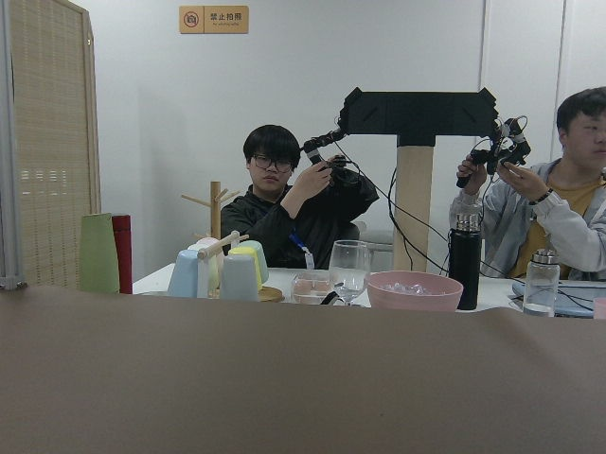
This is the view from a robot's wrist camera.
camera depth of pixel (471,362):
0.525 metres
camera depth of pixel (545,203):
1.305 metres
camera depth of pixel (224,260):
0.812 metres
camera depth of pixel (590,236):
1.285 metres
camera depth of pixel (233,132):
2.574 metres
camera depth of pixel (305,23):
2.452 metres
